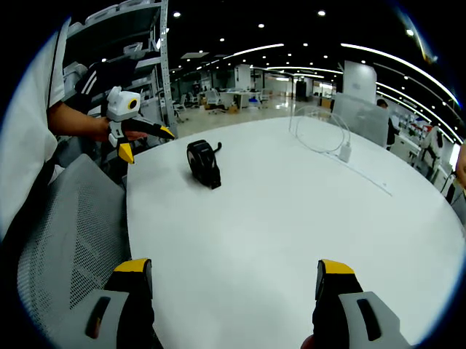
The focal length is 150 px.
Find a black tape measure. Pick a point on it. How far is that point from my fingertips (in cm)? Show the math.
Where the fingertips would meet: at (239, 255), depth ≈ 12.5 cm
Black tape measure: at (201, 154), depth ≈ 30.3 cm
Forward = object depth − fingertip depth = 30.3 − 12.5 = 17.8 cm
Right of the fingertips ≈ -7.3 cm
Down from the fingertips ≈ -12.3 cm
Distance = √(forward² + right² + down²) = √(17.8² + (-7.3)² + (-12.3)²) = 22.8 cm
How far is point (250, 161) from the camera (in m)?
0.41
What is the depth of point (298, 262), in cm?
18.4
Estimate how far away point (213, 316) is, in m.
0.13
